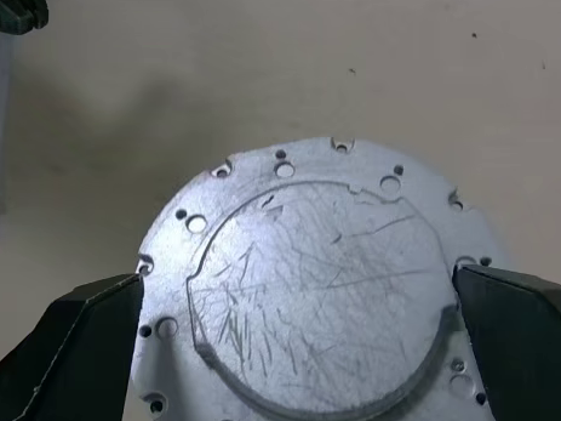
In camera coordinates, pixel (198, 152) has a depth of 176 millimetres.
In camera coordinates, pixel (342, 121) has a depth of 182 millimetres.
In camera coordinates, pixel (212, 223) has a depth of 107 millimetres.
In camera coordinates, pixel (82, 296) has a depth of 79 millimetres.
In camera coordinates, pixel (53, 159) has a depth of 175 millimetres.
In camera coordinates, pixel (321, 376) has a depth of 92 millimetres.
